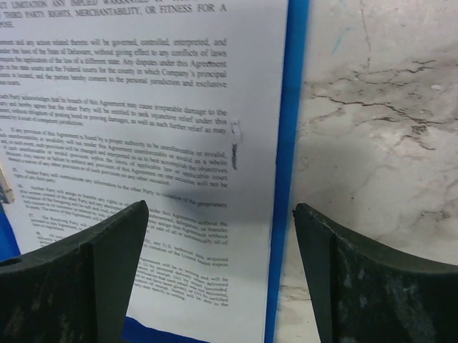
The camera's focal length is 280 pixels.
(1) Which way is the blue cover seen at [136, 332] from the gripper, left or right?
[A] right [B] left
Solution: B
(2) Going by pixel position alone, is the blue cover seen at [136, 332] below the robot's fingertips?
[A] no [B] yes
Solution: B
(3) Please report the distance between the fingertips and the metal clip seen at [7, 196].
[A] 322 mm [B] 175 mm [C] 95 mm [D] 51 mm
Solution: B
